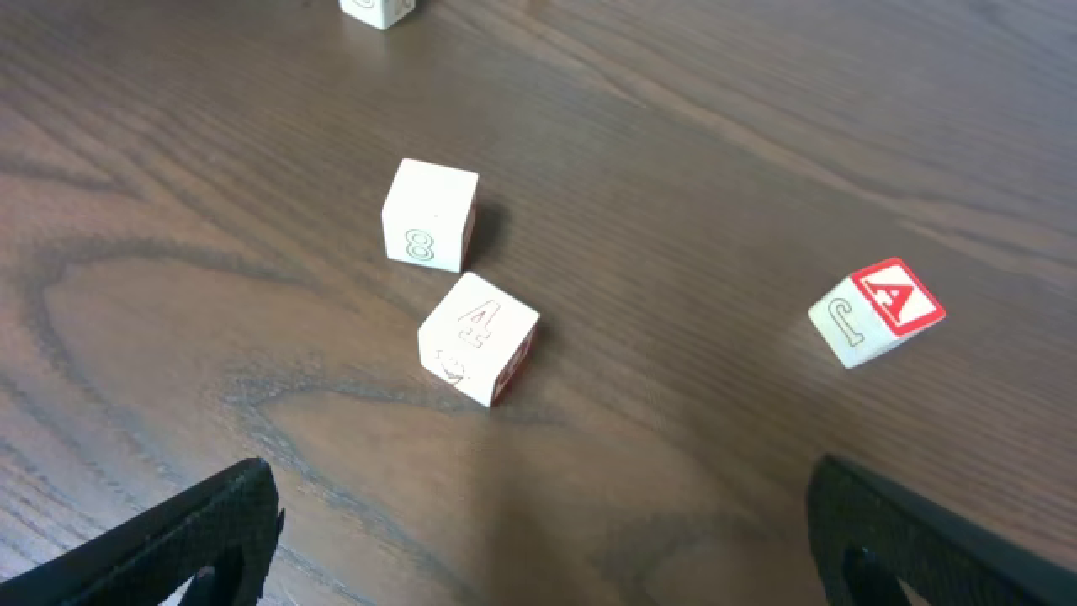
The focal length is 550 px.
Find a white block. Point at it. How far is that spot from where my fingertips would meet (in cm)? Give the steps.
Where the fingertips would meet: pixel (532, 501), depth ≈ 9.5 cm
White block: pixel (428, 212), depth ≈ 19.6 cm
Forward = object depth - fingertip depth = 19.6 - 9.5 = 10.1 cm
Right of the fingertips ≈ -3.8 cm
Down from the fingertips ≈ -6.6 cm
Straight-line distance = √(forward² + right² + down²) = √(10.1² + (-3.8)² + (-6.6)²) = 12.6 cm
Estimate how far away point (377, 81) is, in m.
0.272
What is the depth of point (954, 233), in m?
0.276
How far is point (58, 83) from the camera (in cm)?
24.3
